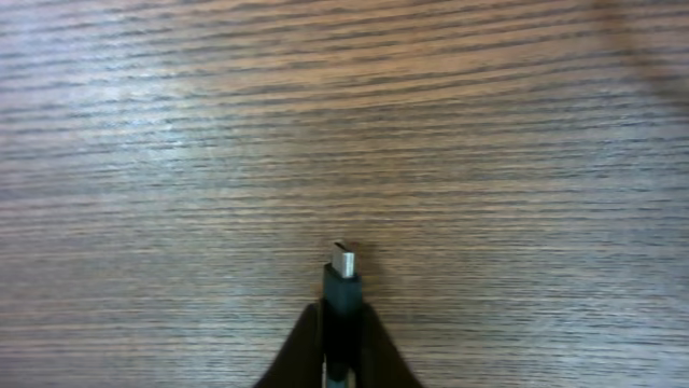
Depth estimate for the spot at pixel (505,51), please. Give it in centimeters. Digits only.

8.1

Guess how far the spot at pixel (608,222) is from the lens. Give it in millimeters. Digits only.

87

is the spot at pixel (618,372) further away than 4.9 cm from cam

yes

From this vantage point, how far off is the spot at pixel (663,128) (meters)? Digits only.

0.081

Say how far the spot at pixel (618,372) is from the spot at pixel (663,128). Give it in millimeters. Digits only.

65

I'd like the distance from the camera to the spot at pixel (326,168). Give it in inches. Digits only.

3.5

